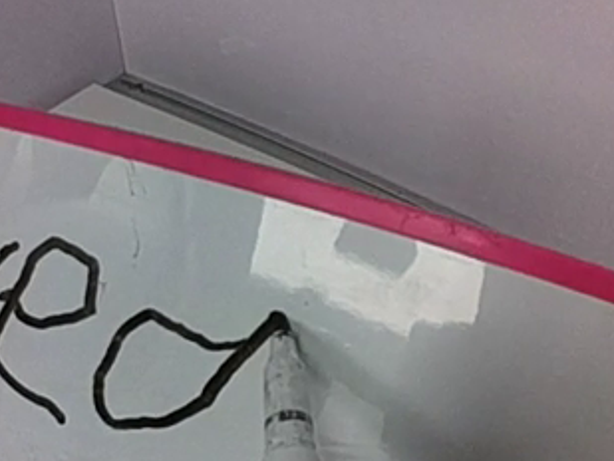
What distance separates the surface at (155, 289) from the camera?
Answer: 5.8 inches or so.
Give me the range from the camera to the surface at (344, 233).
Answer: Around 5.2 inches.
what is distance of the surface at (221, 428) to the camera
Answer: Its depth is about 5.7 inches.
From this vantage point, how far off is the surface at (440, 271)?
Answer: 5.0 inches or so.
What's farther from the viewpoint: the surface at (108, 98) or the surface at (513, 171)?
Answer: The surface at (108, 98) is the more distant one.
Q: distance between the surface at (155, 289) and the surface at (440, 271)?
Answer: Estimated: 2.4 inches.
Depth of the surface at (6, 434) from the viewer?
Answer: Looks like 6.5 inches.
need distance the surface at (6, 434) to the surface at (108, 98)
Answer: I'd say 21.7 inches.
